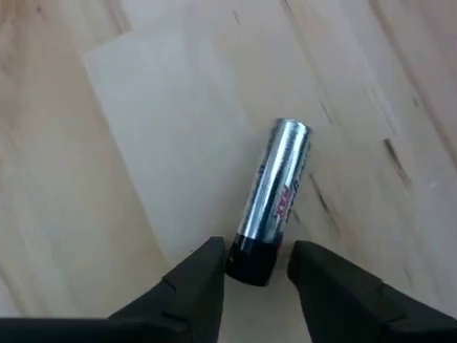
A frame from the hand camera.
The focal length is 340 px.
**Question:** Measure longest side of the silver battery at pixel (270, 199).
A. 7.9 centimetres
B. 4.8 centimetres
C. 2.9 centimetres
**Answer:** B.

